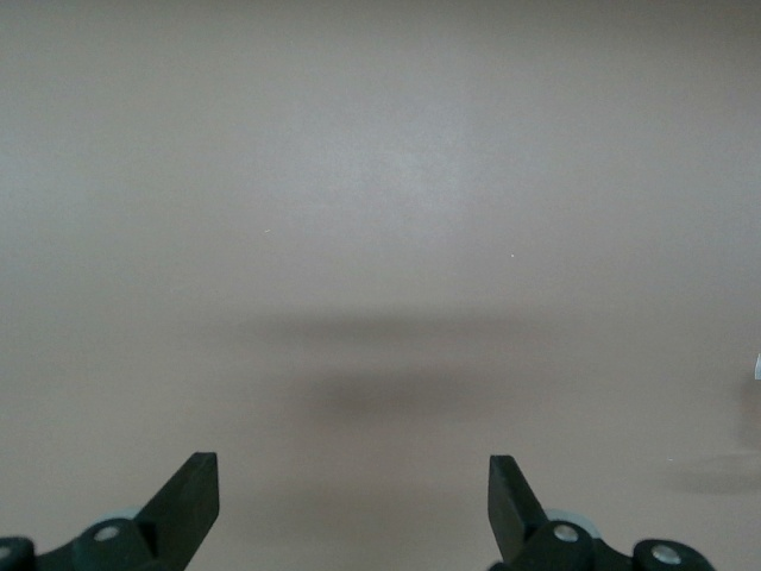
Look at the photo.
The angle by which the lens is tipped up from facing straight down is 8°.
